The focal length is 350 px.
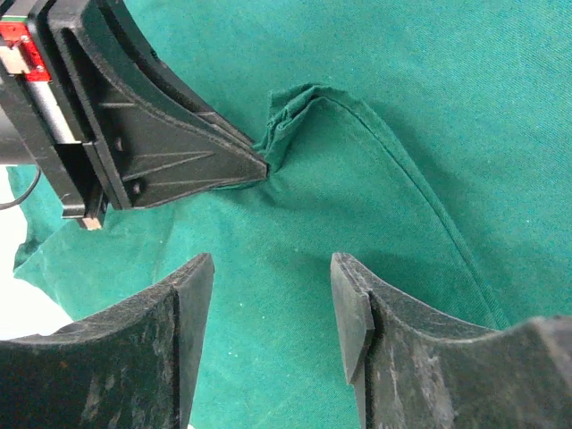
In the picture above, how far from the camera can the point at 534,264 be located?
16.8 centimetres

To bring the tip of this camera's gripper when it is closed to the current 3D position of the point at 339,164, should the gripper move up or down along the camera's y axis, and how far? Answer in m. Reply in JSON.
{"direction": "up", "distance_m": 0.048}

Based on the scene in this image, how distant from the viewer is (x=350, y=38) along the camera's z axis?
19.4cm

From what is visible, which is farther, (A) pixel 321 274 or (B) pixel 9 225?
(B) pixel 9 225

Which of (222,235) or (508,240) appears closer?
(508,240)

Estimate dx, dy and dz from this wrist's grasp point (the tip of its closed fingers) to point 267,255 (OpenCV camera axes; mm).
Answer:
(-6, 6, 71)

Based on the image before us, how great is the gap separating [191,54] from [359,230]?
0.561ft

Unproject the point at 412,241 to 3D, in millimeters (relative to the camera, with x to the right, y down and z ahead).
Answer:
(67, 14, 189)

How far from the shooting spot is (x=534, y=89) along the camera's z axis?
0.158 metres

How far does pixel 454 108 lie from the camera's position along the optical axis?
17.5 centimetres

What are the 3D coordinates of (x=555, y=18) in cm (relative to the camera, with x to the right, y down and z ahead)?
(11.6, -8.6, 15.1)

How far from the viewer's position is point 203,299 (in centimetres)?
12.6

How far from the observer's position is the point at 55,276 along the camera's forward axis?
11.24 inches

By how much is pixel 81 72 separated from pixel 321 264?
15.0cm

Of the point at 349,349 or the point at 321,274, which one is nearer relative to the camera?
the point at 349,349

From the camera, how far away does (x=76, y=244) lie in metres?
0.277

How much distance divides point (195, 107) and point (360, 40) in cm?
9.7

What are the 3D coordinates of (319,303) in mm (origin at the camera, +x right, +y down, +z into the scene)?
(19, 51, 206)

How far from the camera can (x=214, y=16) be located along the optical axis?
0.769ft

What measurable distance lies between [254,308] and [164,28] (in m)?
0.212

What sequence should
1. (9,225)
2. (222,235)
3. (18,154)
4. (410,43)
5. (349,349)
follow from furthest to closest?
(9,225)
(222,235)
(410,43)
(18,154)
(349,349)

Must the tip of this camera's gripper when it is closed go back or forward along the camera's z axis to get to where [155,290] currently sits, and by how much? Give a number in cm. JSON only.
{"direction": "back", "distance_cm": 4.9}

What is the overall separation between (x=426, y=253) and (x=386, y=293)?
10.2 cm

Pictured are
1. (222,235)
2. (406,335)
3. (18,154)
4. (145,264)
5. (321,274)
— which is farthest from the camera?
(145,264)

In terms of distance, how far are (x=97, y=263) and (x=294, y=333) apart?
171 millimetres

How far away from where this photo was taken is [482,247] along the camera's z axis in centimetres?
17.8

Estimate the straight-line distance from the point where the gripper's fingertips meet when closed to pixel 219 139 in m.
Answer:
0.074
